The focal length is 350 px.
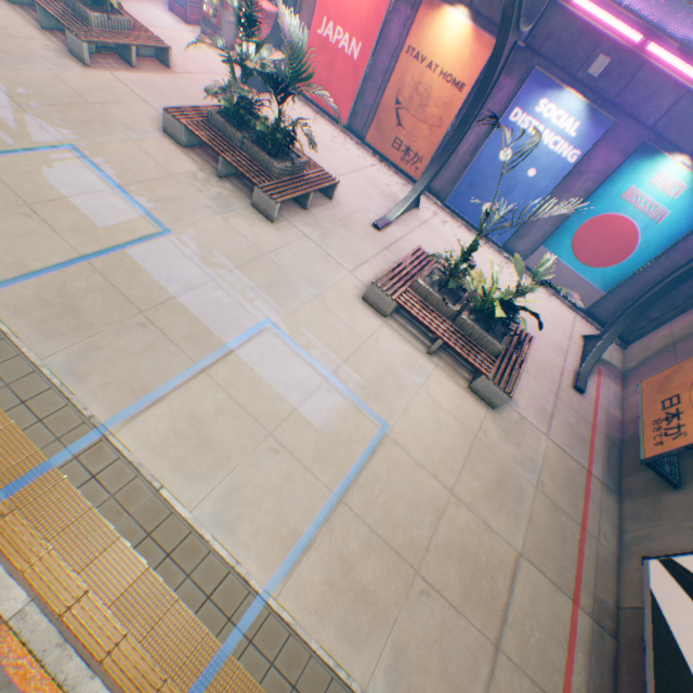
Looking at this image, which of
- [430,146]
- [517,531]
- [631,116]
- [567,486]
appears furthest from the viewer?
[430,146]

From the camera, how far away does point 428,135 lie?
11.9 m

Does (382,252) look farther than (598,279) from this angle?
No

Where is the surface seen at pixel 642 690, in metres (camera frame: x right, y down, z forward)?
(4.26, 4.94, 4.98)

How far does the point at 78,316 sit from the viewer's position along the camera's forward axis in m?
5.41

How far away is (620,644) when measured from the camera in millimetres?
5621

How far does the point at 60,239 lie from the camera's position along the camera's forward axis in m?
6.07

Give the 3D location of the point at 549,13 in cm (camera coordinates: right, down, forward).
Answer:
(529, -868, 903)

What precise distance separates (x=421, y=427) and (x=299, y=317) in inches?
129

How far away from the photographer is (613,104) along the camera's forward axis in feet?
30.3

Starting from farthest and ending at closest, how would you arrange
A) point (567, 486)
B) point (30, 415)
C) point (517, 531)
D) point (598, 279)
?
point (598, 279) → point (567, 486) → point (517, 531) → point (30, 415)

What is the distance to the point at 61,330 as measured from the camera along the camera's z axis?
5.19 m

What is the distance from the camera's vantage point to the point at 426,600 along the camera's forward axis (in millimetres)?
4973

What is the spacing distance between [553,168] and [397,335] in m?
7.66

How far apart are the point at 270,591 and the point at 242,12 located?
1056cm

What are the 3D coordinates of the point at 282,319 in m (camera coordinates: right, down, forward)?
(-1.29, -0.53, 6.95)

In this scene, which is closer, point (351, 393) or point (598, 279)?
point (351, 393)

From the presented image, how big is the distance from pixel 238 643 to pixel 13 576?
2.48 m

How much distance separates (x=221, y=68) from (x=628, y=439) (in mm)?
17628

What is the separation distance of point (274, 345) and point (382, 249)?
4.95 meters

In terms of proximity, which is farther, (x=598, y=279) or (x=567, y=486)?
(x=598, y=279)

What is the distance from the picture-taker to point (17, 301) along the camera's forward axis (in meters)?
5.20

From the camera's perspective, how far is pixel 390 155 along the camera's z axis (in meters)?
13.0
